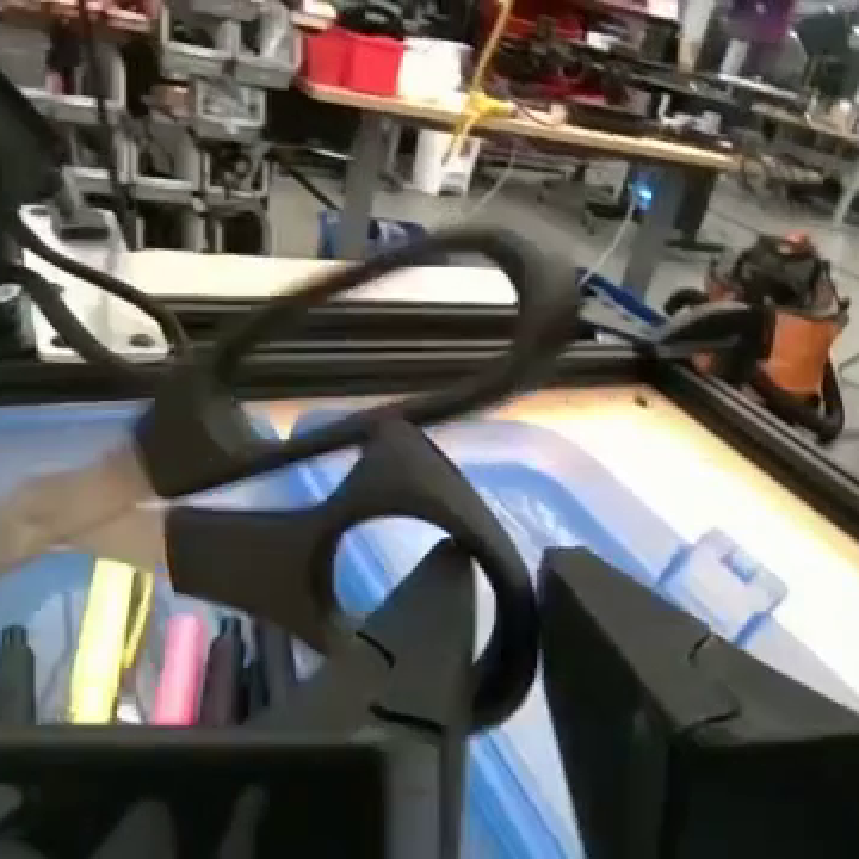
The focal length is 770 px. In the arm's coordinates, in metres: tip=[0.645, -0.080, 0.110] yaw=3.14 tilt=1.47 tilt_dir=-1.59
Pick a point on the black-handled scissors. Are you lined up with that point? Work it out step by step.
Black-handled scissors: at (328, 380)
Spot straight below the gripper: below the picture
Gap right in the picture ≈ -0.041 m
Gap up in the picture ≈ 0.242 m
Picture right, in the arm's axes = (cos(yaw), sin(yaw)) = (cos(3.14), sin(3.14)) = (-1.000, 0.002)
Picture up, in the arm's axes = (-sin(yaw), cos(yaw)) = (-0.002, -1.000)
Move = gap right × picture right + gap up × picture up = -0.041 × (-1.000, 0.002) + 0.242 × (-0.002, -1.000) = (0.041, -0.242) m
Goal = tip + move = (0.645, -0.080) + (0.041, -0.242) = (0.686, -0.322) m
Length of the move = √(0.041² + (-0.242)²) = 0.245 m
Lined up (within 0.02 m)? 0.245 ≥ 0.02, so no
